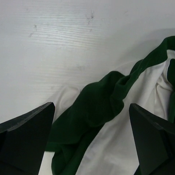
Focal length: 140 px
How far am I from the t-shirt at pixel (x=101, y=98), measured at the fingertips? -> about 7.1 cm
